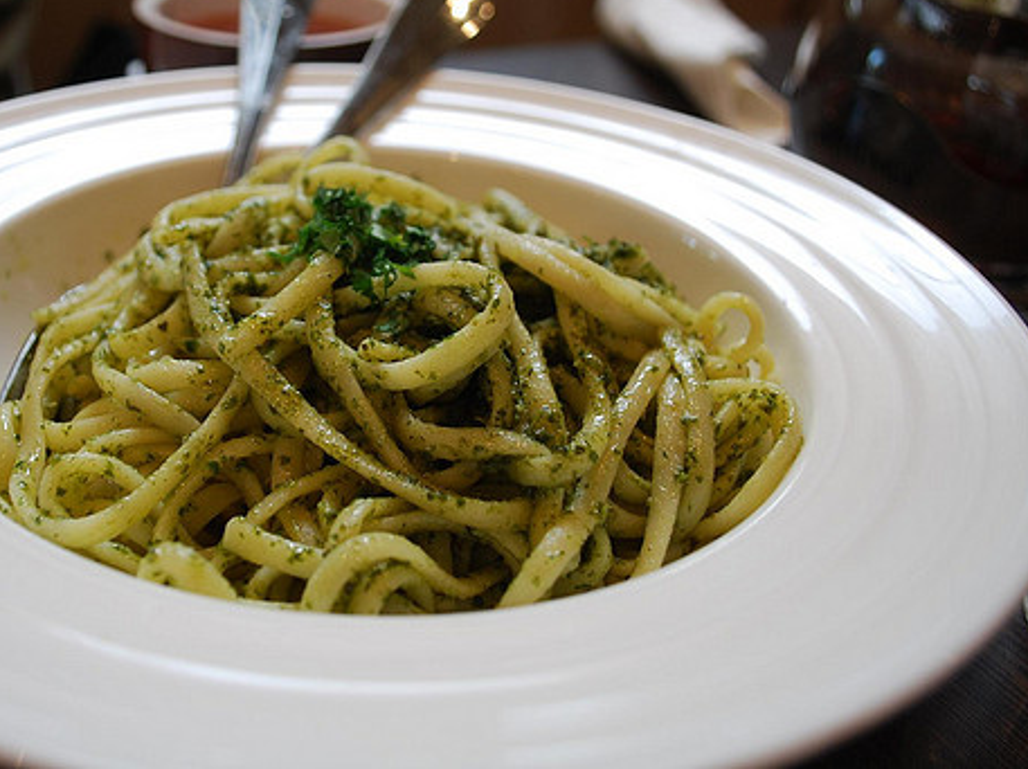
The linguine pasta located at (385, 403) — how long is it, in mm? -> Best guess, 149 mm.
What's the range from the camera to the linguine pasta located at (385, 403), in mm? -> I'd estimate 301 mm.
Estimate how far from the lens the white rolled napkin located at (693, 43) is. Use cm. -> The camera is 47.5 cm from the white rolled napkin located at (693, 43).
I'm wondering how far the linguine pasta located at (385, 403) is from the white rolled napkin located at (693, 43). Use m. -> Straight line: 0.218 m.
